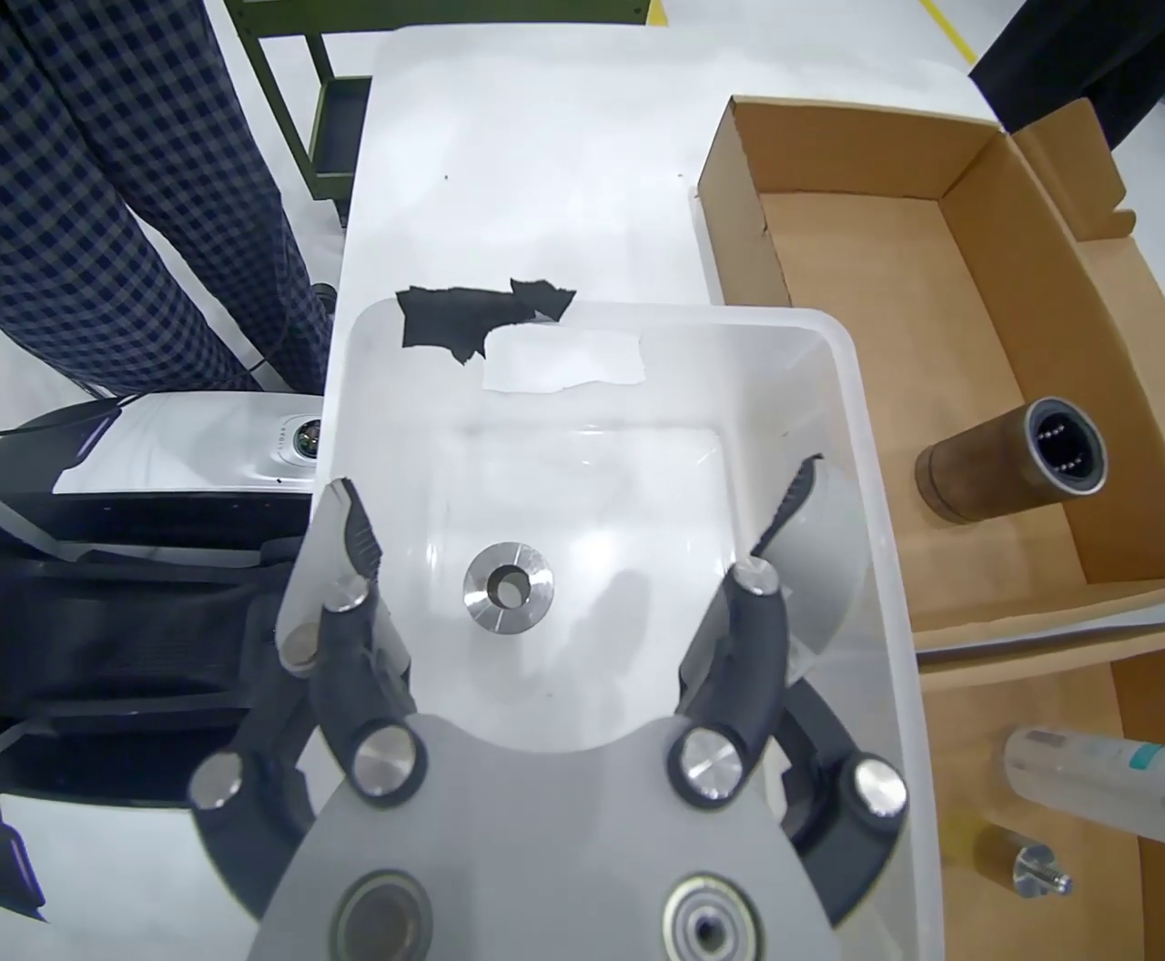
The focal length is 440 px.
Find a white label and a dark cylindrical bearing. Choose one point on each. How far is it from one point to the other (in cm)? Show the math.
White label: pixel (565, 358), depth ≈ 19.6 cm
Dark cylindrical bearing: pixel (1008, 473), depth ≈ 19.7 cm
Difference across the image ≈ 22.5 cm
Depth difference = 19.7 - 19.6 = 0.1 cm
Straight-line distance = sqrt(difference across the image^2 + depth difference^2) = sqrt(22.5^2 + 0.1^2) = 22.5 cm
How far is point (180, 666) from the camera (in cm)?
47.3
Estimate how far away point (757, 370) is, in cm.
20.2
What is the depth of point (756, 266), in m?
0.239
